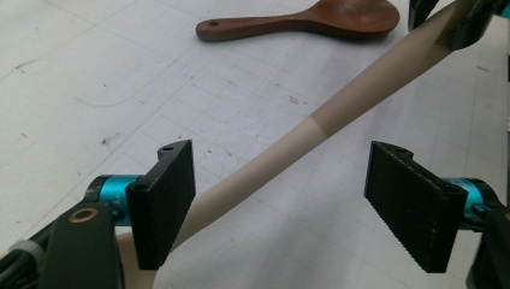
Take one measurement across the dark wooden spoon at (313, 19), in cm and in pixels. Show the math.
Physical span ≈ 20.2 cm
Edges: (201, 21), (398, 19)
Span in the image = √((398 - 201)² + (21 - 19)²) = 197 px
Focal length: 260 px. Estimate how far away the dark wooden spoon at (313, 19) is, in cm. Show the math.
Distance from the camera = focal length · physical span / span in the image = 260 · 20.2 / 197 = 26.7 cm
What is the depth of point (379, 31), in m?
0.260
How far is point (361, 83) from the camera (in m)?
0.135
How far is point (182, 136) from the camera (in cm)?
19.1
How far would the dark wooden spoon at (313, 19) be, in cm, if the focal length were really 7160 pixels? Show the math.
Distance from the camera = focal length · physical span / span in the image = 7160 · 20.2 / 197 = 734.2 cm
